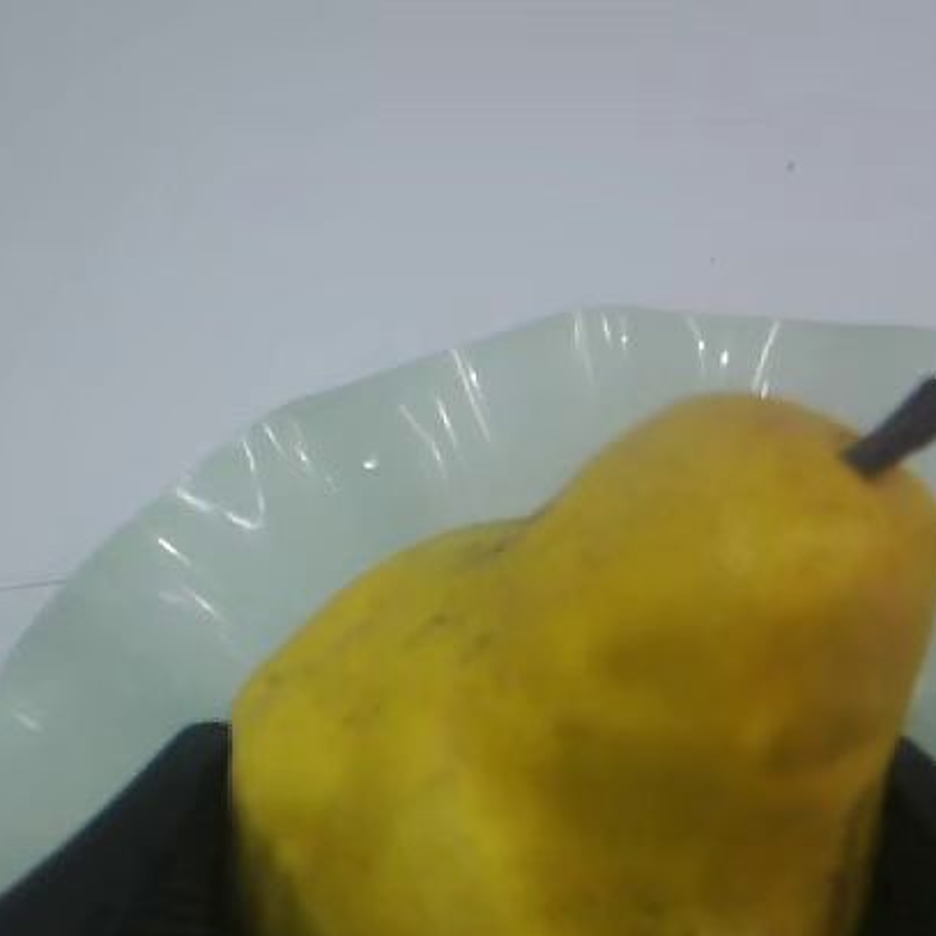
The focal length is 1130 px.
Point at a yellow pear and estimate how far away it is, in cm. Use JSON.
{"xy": [559, 769], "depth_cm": 8.5}
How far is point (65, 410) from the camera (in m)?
0.340
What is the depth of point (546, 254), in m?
0.372
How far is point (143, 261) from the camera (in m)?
0.403
